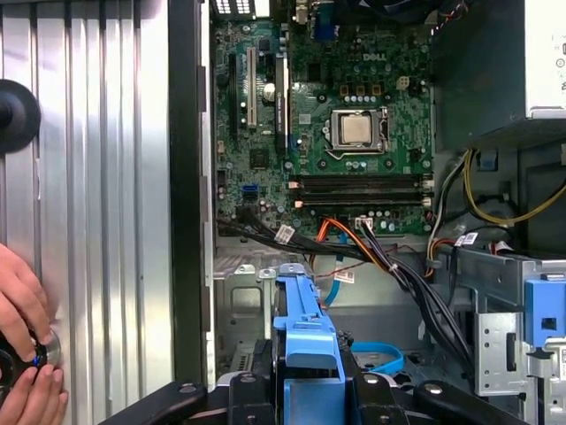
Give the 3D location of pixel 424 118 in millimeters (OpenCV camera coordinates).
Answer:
(163, -113, 397)

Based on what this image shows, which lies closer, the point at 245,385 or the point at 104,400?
the point at 245,385

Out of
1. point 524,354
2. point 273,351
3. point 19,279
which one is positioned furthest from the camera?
point 19,279

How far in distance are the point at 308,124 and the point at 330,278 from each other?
0.563 ft

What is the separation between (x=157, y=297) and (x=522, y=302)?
359mm

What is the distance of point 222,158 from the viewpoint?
0.390 metres

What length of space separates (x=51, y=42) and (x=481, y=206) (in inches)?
21.20

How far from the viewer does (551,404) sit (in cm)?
25.5

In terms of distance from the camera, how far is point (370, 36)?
0.394m

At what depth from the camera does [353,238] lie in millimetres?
348

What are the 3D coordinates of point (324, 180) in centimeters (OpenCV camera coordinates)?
(4.7, -4.1, 38.8)

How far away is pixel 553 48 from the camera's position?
255 millimetres

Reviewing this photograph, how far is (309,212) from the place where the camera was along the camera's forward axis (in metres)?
0.390

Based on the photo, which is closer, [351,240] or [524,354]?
[524,354]

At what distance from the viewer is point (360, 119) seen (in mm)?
391

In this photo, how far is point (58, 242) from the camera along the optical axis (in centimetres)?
41.0

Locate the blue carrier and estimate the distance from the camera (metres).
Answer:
[305,328], 0.144 metres

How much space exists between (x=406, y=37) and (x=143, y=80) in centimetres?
30.7
